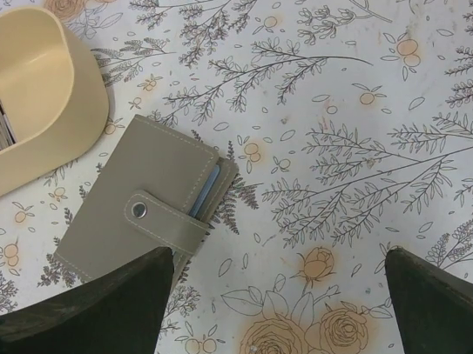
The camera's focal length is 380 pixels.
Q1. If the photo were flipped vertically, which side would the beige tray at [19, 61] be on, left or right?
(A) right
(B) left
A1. B

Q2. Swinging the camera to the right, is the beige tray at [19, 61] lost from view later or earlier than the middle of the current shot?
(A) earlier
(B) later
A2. A

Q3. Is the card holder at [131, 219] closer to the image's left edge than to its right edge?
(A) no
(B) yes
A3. B

